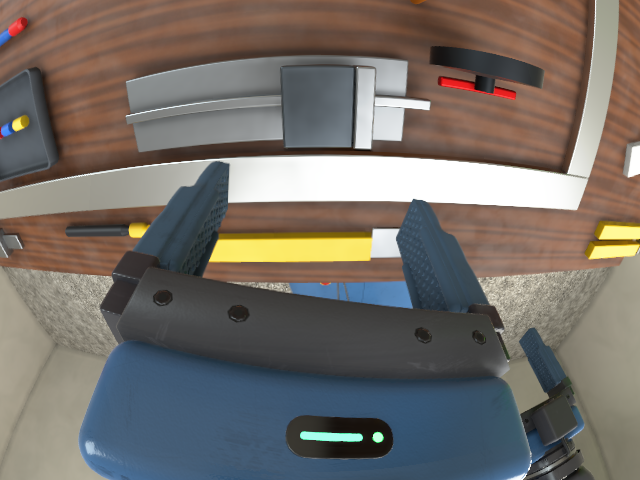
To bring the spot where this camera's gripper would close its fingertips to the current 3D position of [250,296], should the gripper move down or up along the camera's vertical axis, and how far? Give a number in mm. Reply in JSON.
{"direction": "down", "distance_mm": 32}

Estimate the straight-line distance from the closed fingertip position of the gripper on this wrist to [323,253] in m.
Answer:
0.185

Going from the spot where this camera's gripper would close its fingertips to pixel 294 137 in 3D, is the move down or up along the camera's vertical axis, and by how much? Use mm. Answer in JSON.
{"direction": "up", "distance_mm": 53}

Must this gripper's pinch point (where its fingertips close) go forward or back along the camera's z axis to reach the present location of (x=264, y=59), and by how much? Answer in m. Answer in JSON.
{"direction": "forward", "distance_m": 0.057}

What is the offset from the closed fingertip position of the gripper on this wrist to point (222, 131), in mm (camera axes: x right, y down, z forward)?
(-88, -79, 93)

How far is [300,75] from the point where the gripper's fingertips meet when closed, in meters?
0.093

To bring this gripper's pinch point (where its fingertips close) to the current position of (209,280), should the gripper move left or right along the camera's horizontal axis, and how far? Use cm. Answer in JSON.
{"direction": "left", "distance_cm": 2.5}

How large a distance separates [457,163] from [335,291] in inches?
34.45

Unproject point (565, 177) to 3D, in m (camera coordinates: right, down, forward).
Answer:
(0.303, -0.077, 0.270)

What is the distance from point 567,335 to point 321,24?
2.969 metres

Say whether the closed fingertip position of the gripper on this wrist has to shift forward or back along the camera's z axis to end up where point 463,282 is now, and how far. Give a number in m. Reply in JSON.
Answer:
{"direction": "back", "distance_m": 0.052}

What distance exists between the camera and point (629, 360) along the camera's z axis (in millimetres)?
1136

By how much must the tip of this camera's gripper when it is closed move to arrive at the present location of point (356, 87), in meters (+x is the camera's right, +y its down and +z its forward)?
(0.025, -0.082, 0.025)

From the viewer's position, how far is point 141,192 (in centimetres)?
28.5

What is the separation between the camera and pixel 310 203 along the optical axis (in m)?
0.313

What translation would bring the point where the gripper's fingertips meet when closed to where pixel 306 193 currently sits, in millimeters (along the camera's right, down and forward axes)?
(-13, -27, 138)

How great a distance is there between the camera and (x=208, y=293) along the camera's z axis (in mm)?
63

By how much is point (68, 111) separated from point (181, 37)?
0.564 feet

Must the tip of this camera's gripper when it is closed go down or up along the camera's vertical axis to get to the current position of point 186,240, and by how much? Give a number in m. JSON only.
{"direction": "down", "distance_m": 0.020}

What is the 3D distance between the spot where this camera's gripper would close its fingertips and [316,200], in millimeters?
144
